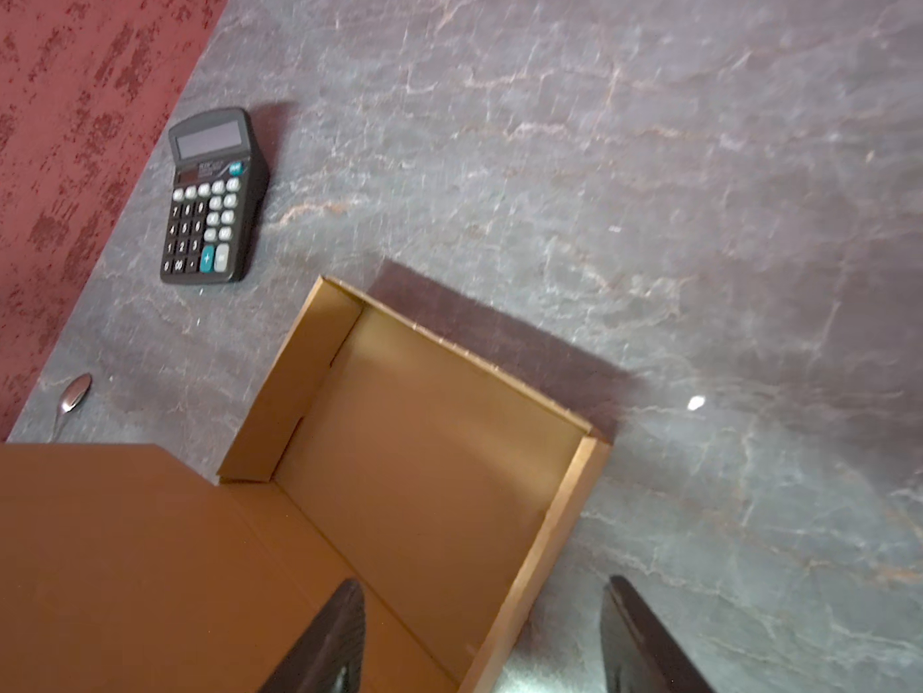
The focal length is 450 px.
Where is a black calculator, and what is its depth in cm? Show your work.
Pixel: (220, 165)
Endpoints: (210, 282), (221, 109)
Size in the image = √((221 − 210)² + (282 − 109)²) = 173 px
Real size ≈ 14.8 cm
Depth = focal length × real size ÷ size in the image = 450 × 14.8 ÷ 173 = 38.5 cm
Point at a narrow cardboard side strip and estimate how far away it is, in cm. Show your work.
Pixel: (330, 311)
Endpoints: (268, 376), (311, 399)
Size in the image = √((311 − 268)² + (399 − 376)²) = 49 px
Real size ≈ 3.3 cm
Depth = focal length × real size ÷ size in the image = 450 × 3.3 ÷ 49 = 30.3 cm
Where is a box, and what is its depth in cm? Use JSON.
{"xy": [83, 596], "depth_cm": 15.8}
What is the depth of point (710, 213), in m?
0.229
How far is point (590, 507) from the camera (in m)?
0.220
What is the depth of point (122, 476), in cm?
23.7
